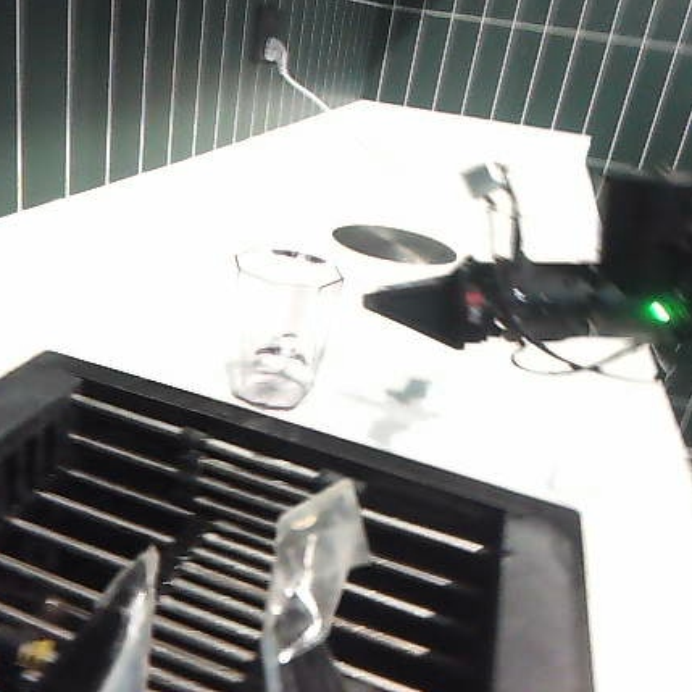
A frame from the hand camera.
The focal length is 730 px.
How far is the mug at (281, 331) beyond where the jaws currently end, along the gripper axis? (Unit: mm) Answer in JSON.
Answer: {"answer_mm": 379}
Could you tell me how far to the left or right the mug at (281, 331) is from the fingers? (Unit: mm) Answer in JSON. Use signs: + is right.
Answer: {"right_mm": 8}
